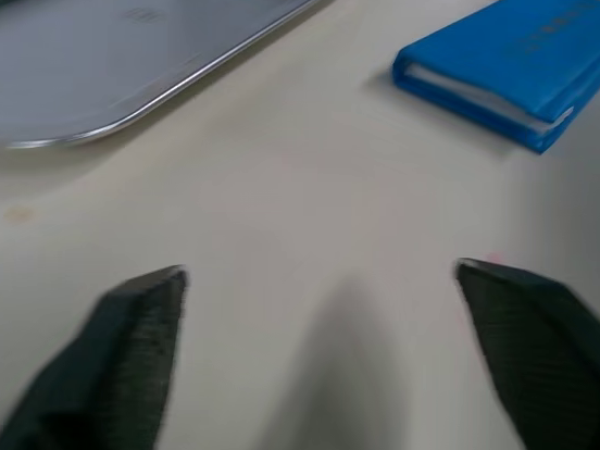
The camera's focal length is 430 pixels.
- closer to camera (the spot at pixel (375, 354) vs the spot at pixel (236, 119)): the spot at pixel (375, 354)
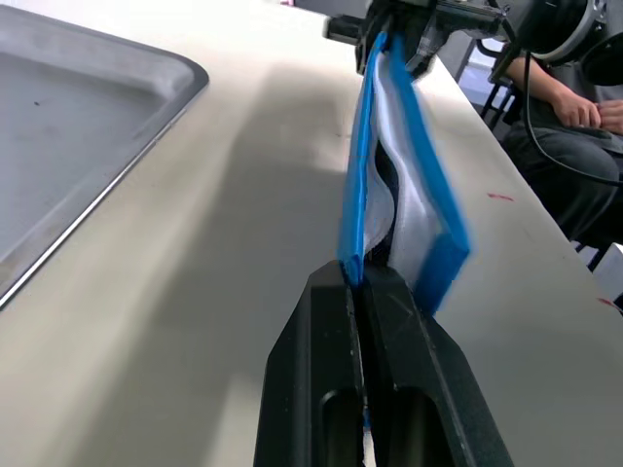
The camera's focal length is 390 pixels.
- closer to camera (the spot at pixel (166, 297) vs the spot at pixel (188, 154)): the spot at pixel (166, 297)
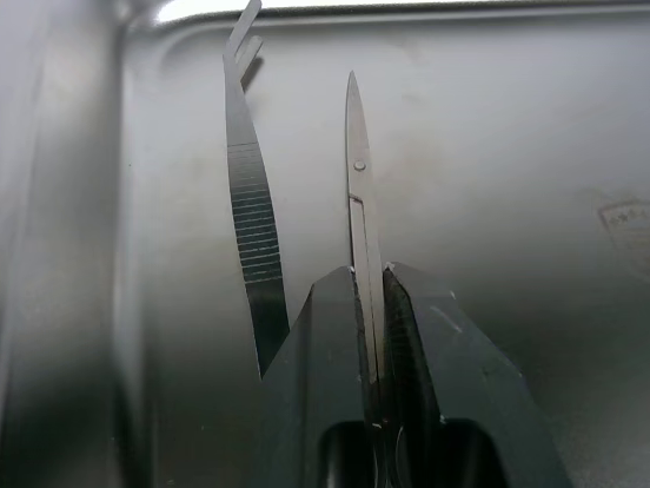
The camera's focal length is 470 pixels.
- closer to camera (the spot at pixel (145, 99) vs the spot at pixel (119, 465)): the spot at pixel (119, 465)
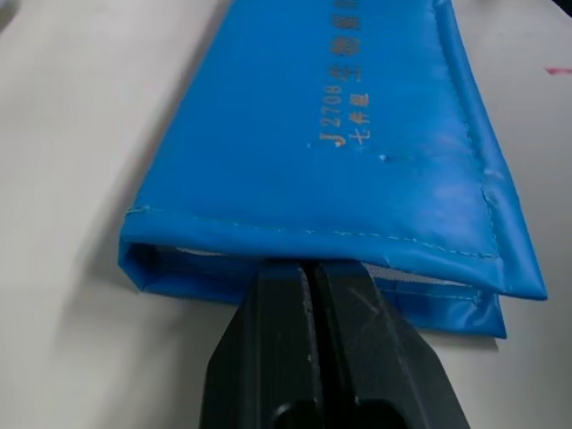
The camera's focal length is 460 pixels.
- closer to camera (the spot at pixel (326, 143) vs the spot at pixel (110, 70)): the spot at pixel (326, 143)
